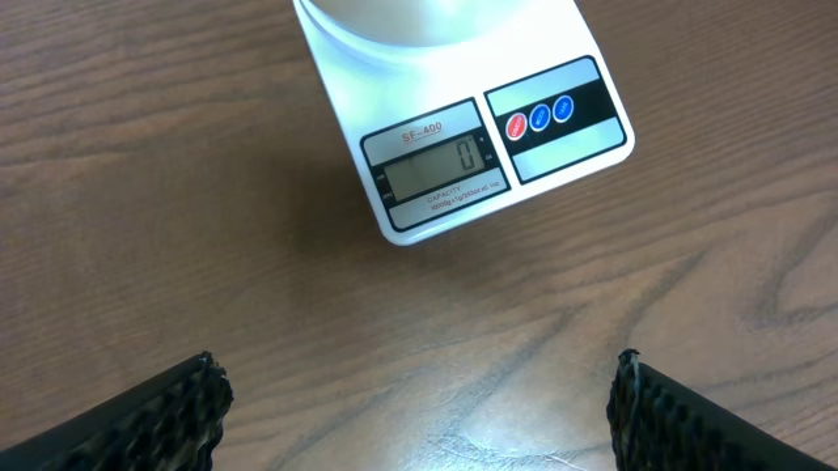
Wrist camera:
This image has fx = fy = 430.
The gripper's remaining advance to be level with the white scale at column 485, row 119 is 166 mm.
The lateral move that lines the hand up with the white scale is 35 mm to the right.
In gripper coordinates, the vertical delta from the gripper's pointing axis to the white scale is 27 mm up.
